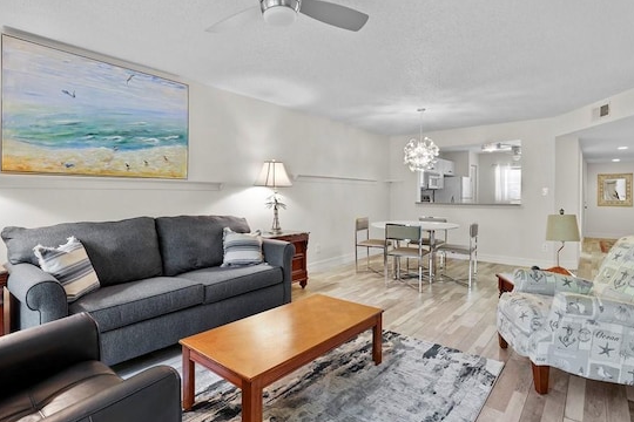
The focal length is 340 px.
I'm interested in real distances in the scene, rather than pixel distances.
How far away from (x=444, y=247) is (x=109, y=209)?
3.79m

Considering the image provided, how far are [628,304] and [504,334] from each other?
724 mm

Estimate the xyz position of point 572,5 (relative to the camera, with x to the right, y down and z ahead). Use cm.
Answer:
(156, -126, 206)

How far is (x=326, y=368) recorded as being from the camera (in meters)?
2.28

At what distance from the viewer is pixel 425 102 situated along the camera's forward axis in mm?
4266

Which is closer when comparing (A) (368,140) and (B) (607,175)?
(A) (368,140)

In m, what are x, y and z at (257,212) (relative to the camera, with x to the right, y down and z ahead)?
(-0.75, 0.02, 4.28)

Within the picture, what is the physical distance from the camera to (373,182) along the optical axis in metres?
6.42

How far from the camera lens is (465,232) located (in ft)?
19.8

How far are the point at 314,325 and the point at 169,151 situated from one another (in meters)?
2.31

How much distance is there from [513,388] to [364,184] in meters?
4.40

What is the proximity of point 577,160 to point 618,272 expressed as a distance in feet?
12.4

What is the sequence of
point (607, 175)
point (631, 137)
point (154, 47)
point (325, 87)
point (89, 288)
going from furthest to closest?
point (607, 175), point (631, 137), point (325, 87), point (154, 47), point (89, 288)

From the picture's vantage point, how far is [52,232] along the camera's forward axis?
240 cm

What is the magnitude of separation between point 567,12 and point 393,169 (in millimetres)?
4618

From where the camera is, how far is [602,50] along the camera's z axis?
8.94ft

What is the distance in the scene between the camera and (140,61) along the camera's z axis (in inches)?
118

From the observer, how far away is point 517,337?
214cm

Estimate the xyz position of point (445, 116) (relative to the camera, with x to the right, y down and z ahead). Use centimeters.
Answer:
(189, -140, 501)

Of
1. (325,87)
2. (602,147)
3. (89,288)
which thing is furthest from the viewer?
(602,147)

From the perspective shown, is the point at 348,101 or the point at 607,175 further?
the point at 607,175

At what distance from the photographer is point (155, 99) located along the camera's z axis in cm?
321
